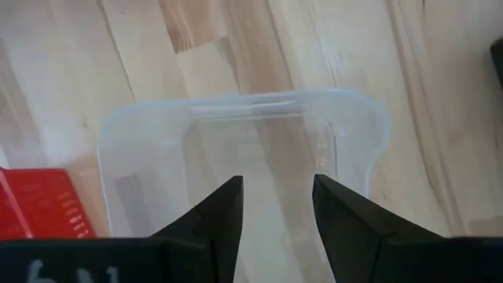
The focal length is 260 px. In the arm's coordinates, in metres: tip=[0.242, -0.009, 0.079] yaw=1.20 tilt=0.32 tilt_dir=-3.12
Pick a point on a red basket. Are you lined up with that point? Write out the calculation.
Red basket: pixel (42, 213)
Spot straight below the gripper: (284, 161)
Gap right in the image ≈ -0.172 m
Gap up in the image ≈ -0.036 m
Image right, in the arm's axes = (cos(yaw), sin(yaw)) = (cos(1.20), sin(1.20)) = (0.362, 0.932)
Image up, in the arm's axes = (-sin(yaw), cos(yaw)) = (-0.932, 0.362)
Move = gap right · image right + gap up · image up = -0.172 · (0.362, 0.932) + (-0.036) · (-0.932, 0.362) = (-0.029, -0.173) m
New position = tip + move = (0.242, -0.009) + (-0.029, -0.173) = (0.213, -0.182) m
Distance to move = √((-0.029)² + (-0.173)²) = 0.175 m
Lined up (within 0.02 m)? 0.175 ≥ 0.02, so no
